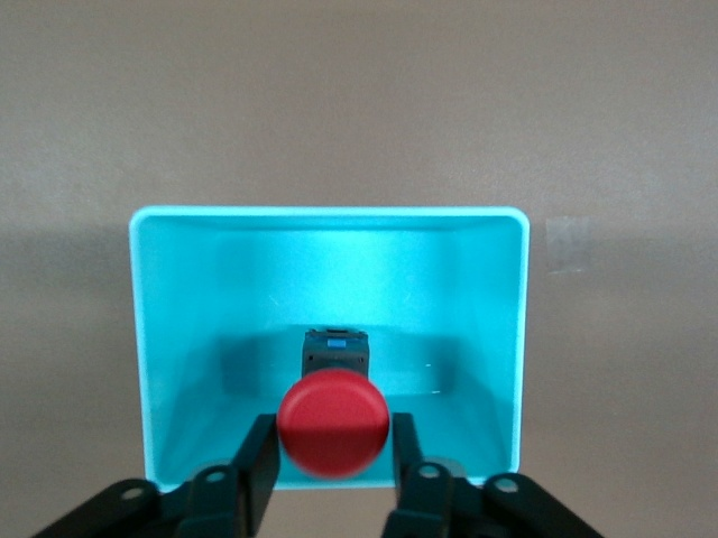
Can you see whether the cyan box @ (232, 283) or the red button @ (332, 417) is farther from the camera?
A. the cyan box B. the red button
A. the cyan box
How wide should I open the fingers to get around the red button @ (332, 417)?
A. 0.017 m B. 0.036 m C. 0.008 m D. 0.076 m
B. 0.036 m
